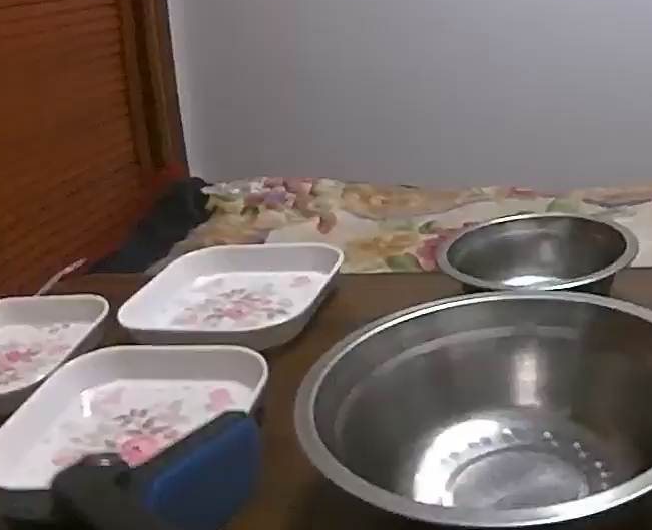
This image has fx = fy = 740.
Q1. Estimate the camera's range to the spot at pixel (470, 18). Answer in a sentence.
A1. I'd estimate 2.03 meters.

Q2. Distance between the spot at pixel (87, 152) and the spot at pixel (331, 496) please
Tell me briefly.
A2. Best guess: 1.14 meters.

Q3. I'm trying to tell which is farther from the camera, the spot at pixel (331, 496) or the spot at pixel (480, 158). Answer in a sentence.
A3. The spot at pixel (480, 158) is the farther one.

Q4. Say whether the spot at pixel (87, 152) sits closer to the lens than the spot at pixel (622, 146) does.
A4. yep

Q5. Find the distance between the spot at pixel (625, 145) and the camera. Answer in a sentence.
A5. Its depth is about 2.00 meters.

